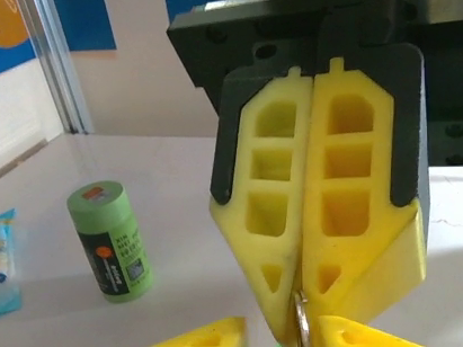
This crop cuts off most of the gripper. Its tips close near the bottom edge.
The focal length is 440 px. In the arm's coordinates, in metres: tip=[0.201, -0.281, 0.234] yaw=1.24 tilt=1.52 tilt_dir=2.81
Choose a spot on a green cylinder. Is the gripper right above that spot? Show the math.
Green cylinder: at (99, 208)
Spot straight below the gripper: (281, 340)
Error right in the image ≈ -0.162 m
Error up in the image ≈ 0.245 m
Image right, in the arm's axes = (cos(yaw), sin(yaw)) = (cos(1.24), sin(1.24)) = (0.325, 0.946)
Image up, in the arm's axes = (-sin(yaw), cos(yaw)) = (-0.946, 0.325)
Move = error right * image right + error up * image up = -0.162 * (0.325, 0.946) + 0.245 * (-0.946, 0.325) = (-0.284, -0.074) m
Goal = tip + move = (0.201, -0.281) + (-0.284, -0.074) = (-0.083, -0.355) m
Length of the move = sqrt((-0.284)^2 + (-0.074)^2) = 0.293 m
Lined up (within 0.02 m)? 0.293 >= 0.02, so no
